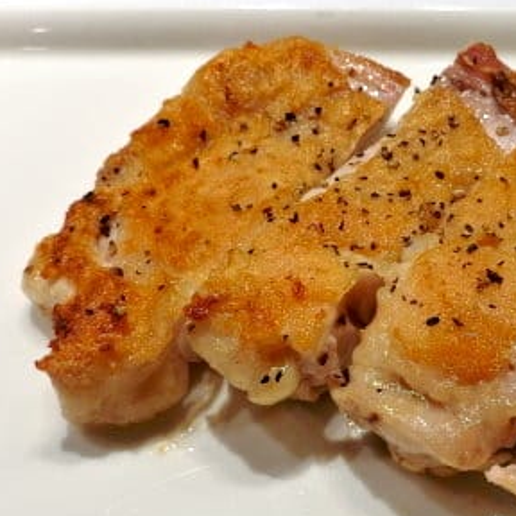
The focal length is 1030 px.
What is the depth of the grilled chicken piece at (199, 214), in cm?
25.3
